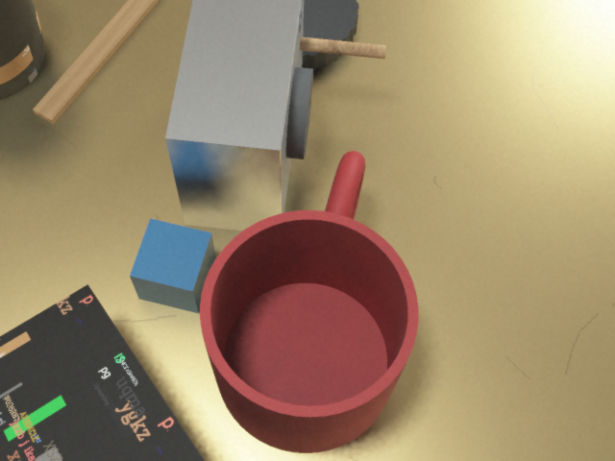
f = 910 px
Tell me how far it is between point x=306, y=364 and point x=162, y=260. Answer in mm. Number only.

71

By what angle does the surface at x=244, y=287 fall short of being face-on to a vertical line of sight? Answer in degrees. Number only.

89

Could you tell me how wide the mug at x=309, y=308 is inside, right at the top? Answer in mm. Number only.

68

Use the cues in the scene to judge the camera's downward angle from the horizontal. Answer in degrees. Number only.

65

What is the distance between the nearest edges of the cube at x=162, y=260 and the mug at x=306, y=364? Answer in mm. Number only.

12

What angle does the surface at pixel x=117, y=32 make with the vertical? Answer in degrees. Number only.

89

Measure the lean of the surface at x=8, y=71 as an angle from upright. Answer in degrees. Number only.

4

